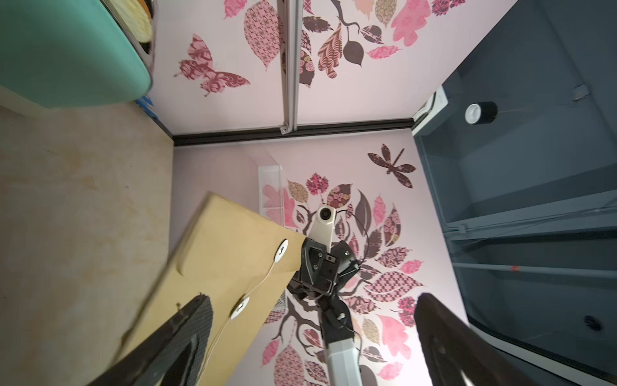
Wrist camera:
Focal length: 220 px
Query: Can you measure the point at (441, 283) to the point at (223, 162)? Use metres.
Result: 0.886
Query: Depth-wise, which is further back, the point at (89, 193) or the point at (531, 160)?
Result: point at (531, 160)
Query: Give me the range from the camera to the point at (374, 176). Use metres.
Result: 0.862
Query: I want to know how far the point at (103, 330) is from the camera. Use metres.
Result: 0.403
